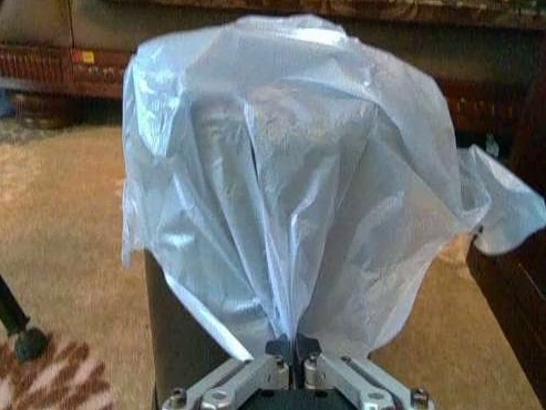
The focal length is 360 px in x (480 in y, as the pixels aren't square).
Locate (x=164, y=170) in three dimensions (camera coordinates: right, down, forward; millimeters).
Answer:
(-65, -15, 215)

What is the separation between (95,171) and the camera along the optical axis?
78.5 cm

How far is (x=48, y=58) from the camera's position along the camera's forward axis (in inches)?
34.50

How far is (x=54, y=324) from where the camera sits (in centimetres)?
45.3

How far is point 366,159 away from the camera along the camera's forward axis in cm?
20.1

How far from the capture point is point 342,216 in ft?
0.672

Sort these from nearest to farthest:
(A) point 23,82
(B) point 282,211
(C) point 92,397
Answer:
(B) point 282,211
(C) point 92,397
(A) point 23,82

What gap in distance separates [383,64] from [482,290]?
435 mm

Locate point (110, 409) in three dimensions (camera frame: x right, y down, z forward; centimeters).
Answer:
(-17.2, 16.2, 36.8)

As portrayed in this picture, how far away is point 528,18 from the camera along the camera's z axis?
719mm

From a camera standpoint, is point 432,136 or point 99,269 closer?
point 432,136

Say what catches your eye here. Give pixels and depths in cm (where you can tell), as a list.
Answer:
- garbage bag (286, 171): 19.1 cm
- trash bin (181, 330)

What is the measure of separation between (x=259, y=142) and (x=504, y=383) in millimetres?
409

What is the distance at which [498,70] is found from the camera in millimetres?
830

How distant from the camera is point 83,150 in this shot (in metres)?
0.865

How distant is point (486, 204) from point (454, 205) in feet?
0.088

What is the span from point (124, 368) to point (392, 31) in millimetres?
730

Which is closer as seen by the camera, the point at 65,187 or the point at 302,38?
the point at 302,38
